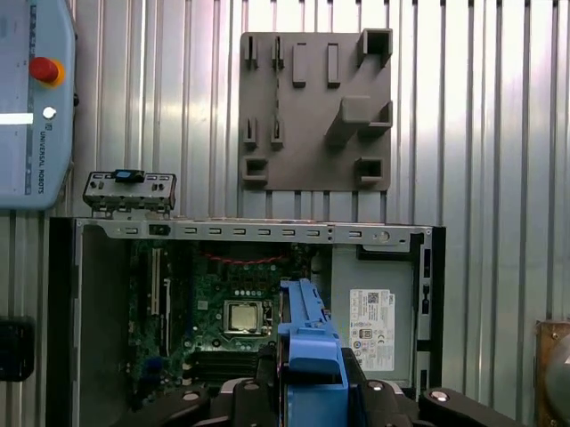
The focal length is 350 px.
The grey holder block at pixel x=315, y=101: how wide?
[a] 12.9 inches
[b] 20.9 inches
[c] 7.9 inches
c
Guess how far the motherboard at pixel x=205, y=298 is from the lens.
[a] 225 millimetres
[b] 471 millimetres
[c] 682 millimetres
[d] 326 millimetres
b
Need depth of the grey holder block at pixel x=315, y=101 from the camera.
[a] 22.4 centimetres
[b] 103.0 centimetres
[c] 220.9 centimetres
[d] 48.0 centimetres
d
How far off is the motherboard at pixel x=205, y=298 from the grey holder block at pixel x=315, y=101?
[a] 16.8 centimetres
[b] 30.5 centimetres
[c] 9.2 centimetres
b
